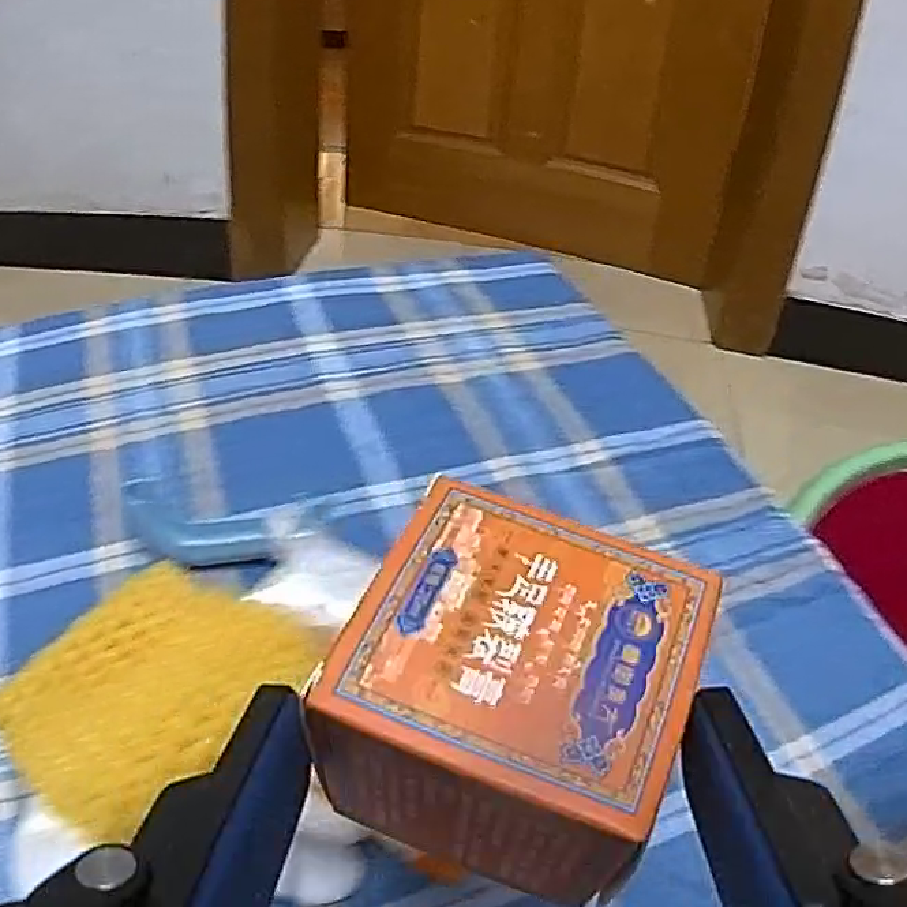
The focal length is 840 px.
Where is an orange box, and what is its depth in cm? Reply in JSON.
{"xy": [502, 697], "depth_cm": 10.6}
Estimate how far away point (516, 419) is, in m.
0.35
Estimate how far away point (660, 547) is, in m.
0.30
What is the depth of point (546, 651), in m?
0.11
